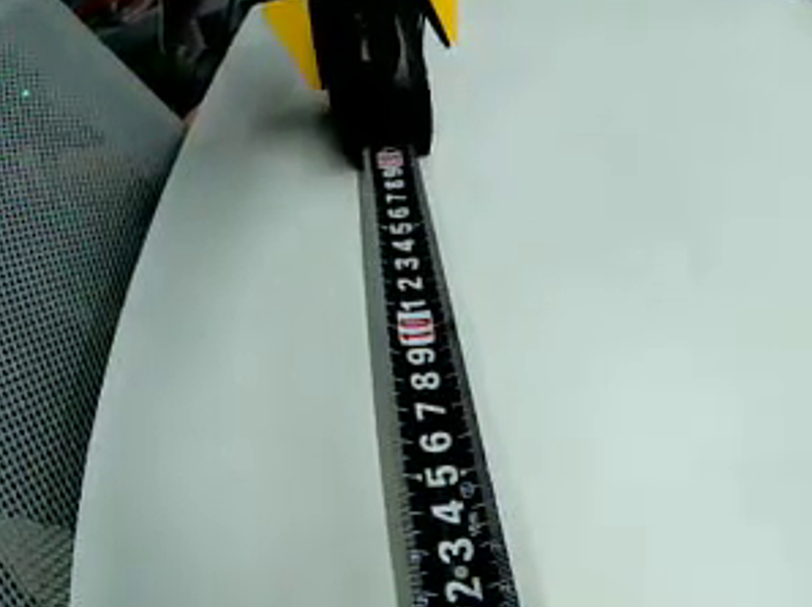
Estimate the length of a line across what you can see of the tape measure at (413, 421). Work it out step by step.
Physical span ~ 2.6 cm
Opposite edges: (379, 429), (472, 409)
Span in pixels = sqrt((472 - 379)**2 + (429 - 409)**2) = 95 px
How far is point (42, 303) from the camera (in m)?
0.199
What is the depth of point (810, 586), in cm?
12.4
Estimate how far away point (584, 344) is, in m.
0.178
